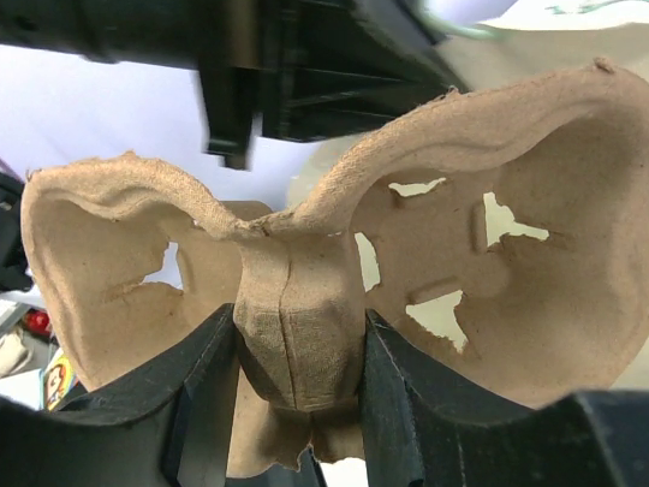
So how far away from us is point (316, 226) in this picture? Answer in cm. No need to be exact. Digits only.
11
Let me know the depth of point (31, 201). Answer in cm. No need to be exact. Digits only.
14
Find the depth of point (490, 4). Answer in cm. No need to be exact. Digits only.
71
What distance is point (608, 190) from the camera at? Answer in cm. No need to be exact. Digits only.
13
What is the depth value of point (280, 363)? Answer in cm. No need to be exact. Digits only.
12
